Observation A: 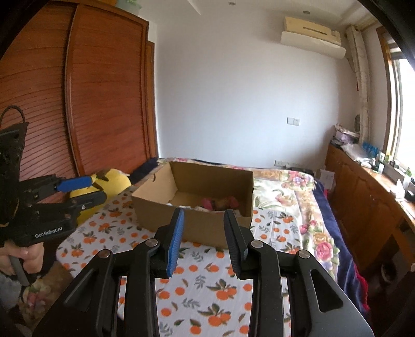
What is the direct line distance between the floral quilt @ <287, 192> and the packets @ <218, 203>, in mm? 818
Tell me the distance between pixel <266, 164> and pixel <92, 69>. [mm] 2207
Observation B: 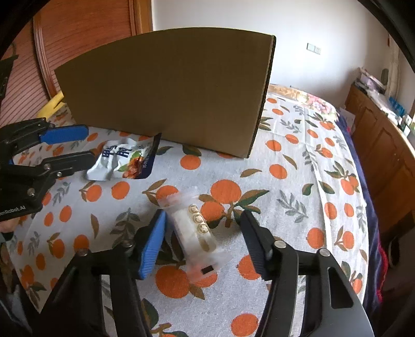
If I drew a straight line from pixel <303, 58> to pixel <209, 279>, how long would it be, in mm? 2044
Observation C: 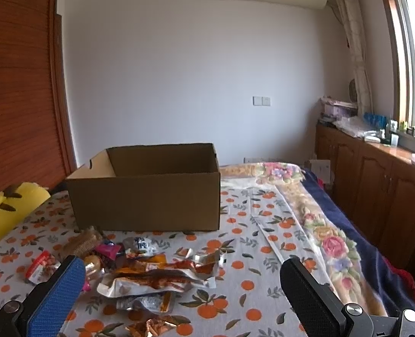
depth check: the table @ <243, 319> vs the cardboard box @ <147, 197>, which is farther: cardboard box
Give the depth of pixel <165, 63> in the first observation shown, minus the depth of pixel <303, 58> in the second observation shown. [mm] 742
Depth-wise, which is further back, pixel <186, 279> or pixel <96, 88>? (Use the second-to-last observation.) pixel <96, 88>
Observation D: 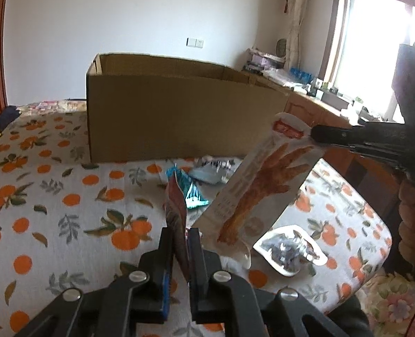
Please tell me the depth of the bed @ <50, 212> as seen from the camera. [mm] 179
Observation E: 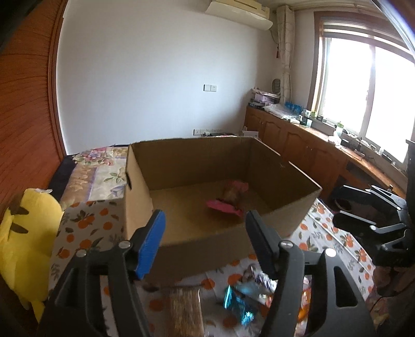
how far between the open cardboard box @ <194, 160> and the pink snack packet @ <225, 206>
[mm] 129
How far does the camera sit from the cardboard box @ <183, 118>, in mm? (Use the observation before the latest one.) 281
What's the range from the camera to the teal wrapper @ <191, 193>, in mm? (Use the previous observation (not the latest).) 245
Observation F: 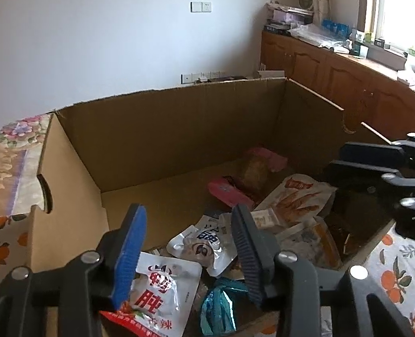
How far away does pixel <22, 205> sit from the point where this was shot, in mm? 536
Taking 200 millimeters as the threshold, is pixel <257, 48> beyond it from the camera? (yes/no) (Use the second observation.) No
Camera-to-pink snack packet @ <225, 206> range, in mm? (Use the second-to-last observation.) 312
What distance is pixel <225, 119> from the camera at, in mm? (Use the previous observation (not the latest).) 2137
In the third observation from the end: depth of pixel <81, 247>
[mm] 161
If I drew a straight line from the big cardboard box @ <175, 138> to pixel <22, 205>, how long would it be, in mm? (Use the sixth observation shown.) 547
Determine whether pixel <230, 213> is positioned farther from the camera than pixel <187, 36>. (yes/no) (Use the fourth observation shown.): No
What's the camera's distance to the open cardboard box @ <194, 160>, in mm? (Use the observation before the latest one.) 369
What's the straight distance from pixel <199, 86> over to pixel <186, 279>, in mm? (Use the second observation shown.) 149
